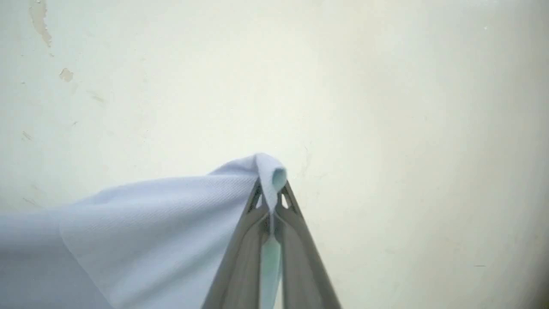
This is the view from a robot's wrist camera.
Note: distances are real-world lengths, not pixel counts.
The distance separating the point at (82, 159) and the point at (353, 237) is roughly forty-four centimetres.
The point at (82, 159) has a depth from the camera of twenty-eight centimetres.
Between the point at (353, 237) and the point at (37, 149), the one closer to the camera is the point at (37, 149).
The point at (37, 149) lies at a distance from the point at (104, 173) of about nine centimetres.
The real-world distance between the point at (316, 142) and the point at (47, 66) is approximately forty centimetres.
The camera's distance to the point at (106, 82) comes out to twenty-eight centimetres.
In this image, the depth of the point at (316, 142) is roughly thirty-five centimetres.
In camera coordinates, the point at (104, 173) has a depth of twenty-nine centimetres.
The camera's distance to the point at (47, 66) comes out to twenty-seven centimetres.
